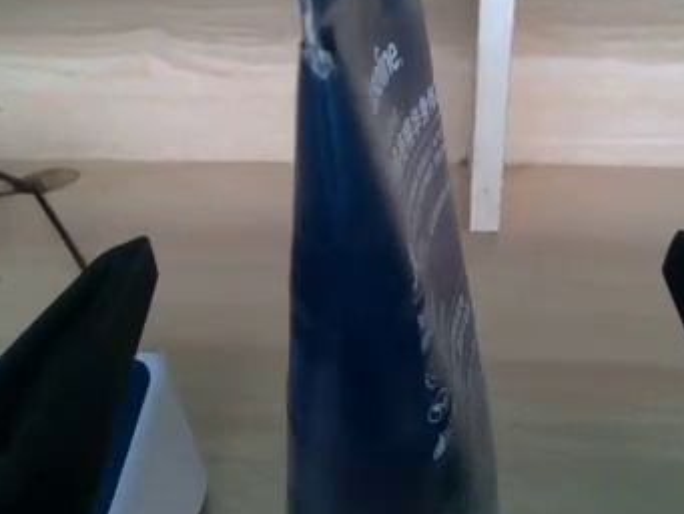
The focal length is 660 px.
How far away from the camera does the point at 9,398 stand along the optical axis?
82 millimetres

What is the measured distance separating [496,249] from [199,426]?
19.5 cm

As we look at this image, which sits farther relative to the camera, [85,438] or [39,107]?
[39,107]

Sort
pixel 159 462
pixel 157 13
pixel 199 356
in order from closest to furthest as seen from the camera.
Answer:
pixel 159 462
pixel 199 356
pixel 157 13

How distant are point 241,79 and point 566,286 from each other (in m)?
0.28

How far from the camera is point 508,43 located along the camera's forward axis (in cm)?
37.9

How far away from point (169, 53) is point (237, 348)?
0.847 feet

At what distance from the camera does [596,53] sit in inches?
16.38

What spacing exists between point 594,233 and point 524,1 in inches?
5.87

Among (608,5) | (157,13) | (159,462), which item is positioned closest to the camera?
(159,462)

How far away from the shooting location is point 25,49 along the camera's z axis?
0.51m

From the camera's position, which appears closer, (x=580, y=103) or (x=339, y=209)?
(x=339, y=209)

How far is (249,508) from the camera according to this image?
0.24m

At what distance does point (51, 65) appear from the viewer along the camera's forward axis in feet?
1.67

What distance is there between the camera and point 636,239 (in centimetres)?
37.7

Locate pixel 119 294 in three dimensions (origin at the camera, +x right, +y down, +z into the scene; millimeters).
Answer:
(-35, 6, 105)

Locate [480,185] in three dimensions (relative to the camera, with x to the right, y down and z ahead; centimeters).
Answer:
(8.5, -4.3, 40.5)

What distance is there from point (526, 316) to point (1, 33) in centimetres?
43.2

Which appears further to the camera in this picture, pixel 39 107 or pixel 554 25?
pixel 39 107

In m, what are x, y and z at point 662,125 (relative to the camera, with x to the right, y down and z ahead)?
(0.214, -0.087, 0.434)

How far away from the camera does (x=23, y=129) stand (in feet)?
1.80

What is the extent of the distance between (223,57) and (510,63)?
20.5cm

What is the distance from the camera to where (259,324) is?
33.9 cm
